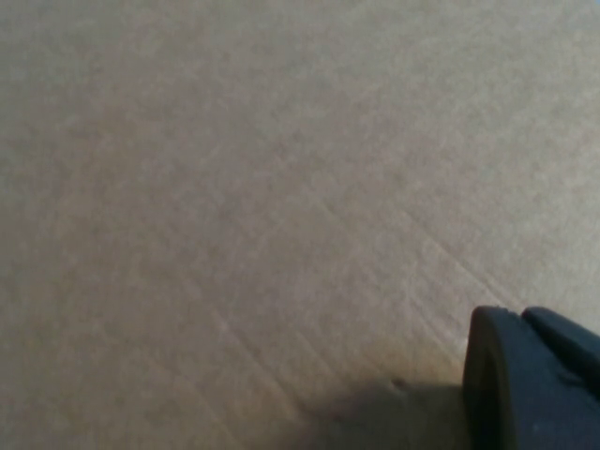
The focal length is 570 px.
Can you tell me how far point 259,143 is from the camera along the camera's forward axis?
0.542 ft

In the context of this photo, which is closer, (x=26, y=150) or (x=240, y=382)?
(x=240, y=382)

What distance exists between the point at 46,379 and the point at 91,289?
22 mm

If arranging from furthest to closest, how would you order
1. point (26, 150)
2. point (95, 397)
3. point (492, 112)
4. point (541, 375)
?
1. point (492, 112)
2. point (26, 150)
3. point (95, 397)
4. point (541, 375)

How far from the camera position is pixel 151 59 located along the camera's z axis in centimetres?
18.1

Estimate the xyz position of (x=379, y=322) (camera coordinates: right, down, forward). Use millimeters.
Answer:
(20, 21, 134)

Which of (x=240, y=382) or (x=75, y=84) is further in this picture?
(x=75, y=84)

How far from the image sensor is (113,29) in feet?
0.615

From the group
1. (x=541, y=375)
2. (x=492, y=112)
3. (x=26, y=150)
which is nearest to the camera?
(x=541, y=375)

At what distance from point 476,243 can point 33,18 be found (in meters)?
0.155

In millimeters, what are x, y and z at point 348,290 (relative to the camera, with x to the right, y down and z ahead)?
(13, 14, 139)

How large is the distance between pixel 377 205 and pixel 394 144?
0.027 meters

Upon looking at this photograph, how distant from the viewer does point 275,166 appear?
16.1 cm

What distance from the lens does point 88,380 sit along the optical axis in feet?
0.378

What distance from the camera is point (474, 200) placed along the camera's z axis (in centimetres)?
16.6

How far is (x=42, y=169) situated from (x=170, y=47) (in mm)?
65

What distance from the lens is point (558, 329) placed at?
0.105 metres

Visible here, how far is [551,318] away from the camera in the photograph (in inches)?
4.43

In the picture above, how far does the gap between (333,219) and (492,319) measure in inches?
2.11

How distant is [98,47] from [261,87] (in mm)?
52

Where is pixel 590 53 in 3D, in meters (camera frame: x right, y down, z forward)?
(0.117, -0.071, 0.227)

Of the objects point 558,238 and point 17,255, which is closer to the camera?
point 17,255

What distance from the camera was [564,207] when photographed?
170mm
